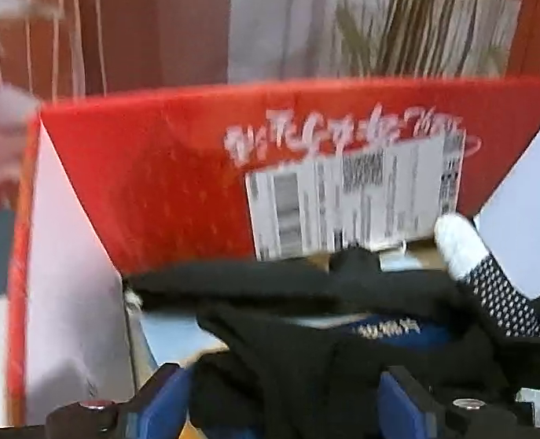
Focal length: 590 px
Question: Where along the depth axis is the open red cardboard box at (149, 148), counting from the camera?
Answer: Estimated at 27.0 centimetres.

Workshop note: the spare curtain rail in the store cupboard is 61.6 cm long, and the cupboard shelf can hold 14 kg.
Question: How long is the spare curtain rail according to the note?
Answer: The spare curtain rail is 61.6 cm long.

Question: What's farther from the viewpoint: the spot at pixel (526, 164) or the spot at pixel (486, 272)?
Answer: The spot at pixel (526, 164).

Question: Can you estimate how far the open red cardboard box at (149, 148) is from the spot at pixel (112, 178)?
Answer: Roughly 2.5 centimetres.

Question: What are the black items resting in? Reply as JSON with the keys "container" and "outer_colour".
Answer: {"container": "open box", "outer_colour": "red"}

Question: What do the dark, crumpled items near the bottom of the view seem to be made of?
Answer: They seem to be made of soft black fabric.

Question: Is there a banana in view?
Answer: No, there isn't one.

